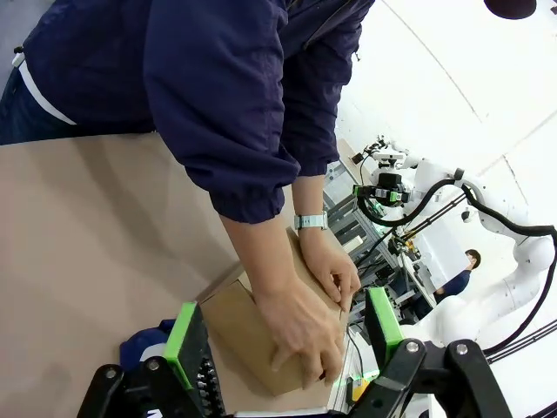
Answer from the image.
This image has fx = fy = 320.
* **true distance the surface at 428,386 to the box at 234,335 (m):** 0.35
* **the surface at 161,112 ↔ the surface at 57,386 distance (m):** 0.29
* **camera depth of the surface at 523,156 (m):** 3.15
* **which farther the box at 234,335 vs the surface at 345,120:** surface at 345,120
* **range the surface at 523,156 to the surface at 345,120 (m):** 2.44
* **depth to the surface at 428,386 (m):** 0.09
